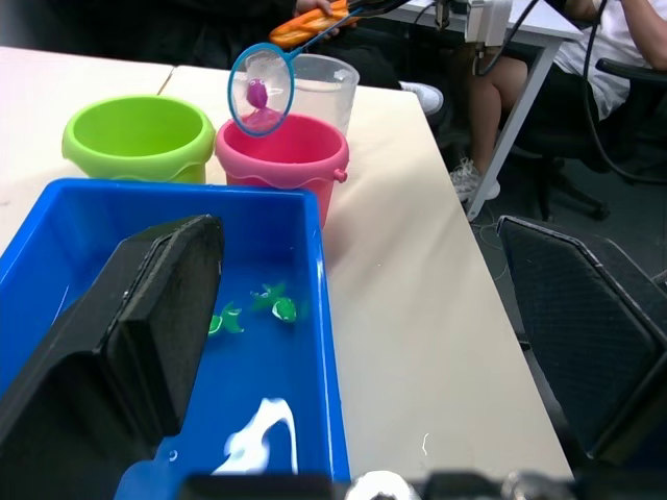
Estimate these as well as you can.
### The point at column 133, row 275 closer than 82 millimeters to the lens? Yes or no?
yes

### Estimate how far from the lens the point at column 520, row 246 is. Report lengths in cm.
I'd say 9.0 centimeters.

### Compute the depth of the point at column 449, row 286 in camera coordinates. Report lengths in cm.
The point at column 449, row 286 sits about 36.6 centimeters away.

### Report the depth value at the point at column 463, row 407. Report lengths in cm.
Estimated at 27.8 centimeters.

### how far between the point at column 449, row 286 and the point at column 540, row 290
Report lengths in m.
Approximately 0.292 meters.

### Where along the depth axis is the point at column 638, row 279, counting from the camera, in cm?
Somewhere near 6.5 centimeters.

